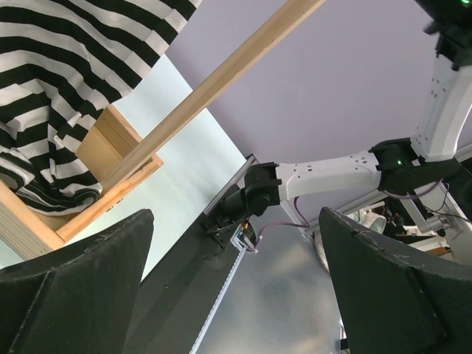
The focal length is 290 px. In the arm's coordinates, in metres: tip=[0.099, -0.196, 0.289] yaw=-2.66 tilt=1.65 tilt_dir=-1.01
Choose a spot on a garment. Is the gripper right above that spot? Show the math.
Garment: pixel (74, 55)
Spot straight below the gripper: (28, 338)
Gap right in the image ≈ -0.123 m, after correcting for the viewing angle (in raw pixels, the point is right of the landing spot)
Gap up in the image ≈ 0.275 m
Image right, in the arm's axes = (cos(yaw), sin(yaw)) = (cos(-2.66), sin(-2.66)) = (-0.886, -0.463)
Image up, in the arm's axes = (-sin(yaw), cos(yaw)) = (0.463, -0.886)
Move = gap right × image right + gap up × image up = -0.123 × (-0.886, -0.463) + 0.275 × (0.463, -0.886) = (0.236, -0.187) m
Target = tip + move = (0.099, -0.196) + (0.236, -0.187) = (0.335, -0.383) m
Distance to move = √(0.236² + (-0.187)²) = 0.301 m
Lined up (within 0.02 m)? 0.301 ≥ 0.02, so no
